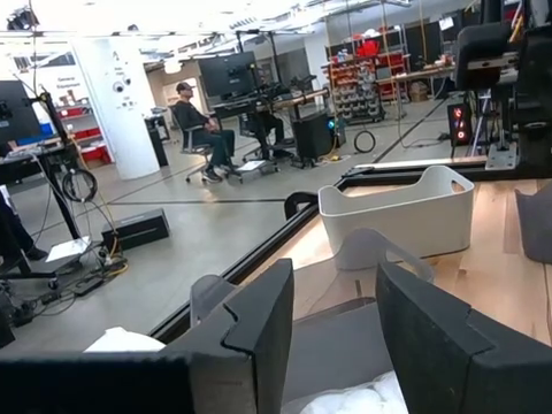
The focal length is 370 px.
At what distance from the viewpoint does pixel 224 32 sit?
187.72 inches

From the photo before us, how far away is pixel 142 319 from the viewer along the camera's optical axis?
81.21 inches

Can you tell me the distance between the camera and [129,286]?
2462 mm

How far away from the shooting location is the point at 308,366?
29.3 centimetres

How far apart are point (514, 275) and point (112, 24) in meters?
5.059

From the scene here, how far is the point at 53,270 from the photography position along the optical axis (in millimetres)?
2933

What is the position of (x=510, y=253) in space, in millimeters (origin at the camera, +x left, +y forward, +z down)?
(-250, 378, 50)

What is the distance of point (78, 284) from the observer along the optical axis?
2.736m

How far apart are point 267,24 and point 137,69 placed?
5.547 feet

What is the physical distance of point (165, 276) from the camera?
2445 mm

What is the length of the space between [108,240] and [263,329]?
349.3 cm

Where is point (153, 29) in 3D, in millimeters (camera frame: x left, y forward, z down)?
(1460, 4560, -2128)

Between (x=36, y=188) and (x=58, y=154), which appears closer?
(x=58, y=154)

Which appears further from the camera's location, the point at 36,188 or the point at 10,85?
the point at 36,188

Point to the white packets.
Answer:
(358, 398)

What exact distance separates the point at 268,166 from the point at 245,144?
2.460 feet

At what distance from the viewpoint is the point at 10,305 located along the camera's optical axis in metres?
2.517

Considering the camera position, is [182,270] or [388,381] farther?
[182,270]
